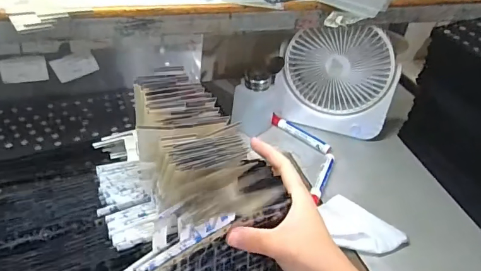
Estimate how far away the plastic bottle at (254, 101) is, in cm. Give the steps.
Endpoints: (268, 59), (258, 134)
True size: about 12.5 cm
Size in pixels = sqrt((268 - 258)^2 + (134 - 59)^2) = 76 px
Focal length: about 410 px
Distance from the camera = focal length * true size / size in pixels = 410 * 12.5 / 76 = 67.4 cm
